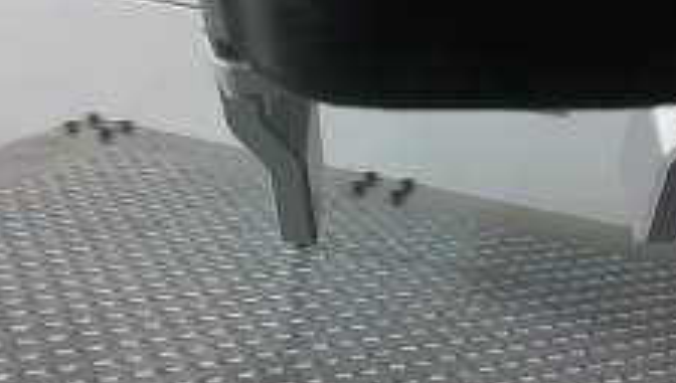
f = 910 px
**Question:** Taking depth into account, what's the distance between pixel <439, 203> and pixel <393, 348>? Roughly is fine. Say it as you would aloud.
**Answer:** nine inches

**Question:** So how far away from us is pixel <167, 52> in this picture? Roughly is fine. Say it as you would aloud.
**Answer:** fifty inches

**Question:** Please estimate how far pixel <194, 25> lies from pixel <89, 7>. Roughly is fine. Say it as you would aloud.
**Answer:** six inches

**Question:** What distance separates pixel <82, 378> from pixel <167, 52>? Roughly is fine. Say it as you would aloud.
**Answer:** thirty-six inches

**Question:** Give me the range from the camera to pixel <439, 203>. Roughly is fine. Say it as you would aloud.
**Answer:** twenty-six inches

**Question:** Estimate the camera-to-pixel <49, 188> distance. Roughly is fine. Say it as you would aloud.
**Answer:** twenty-four inches

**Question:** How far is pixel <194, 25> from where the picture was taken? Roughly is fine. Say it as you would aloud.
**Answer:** forty-nine inches

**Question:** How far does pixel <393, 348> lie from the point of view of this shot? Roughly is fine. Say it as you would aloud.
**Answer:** eighteen inches

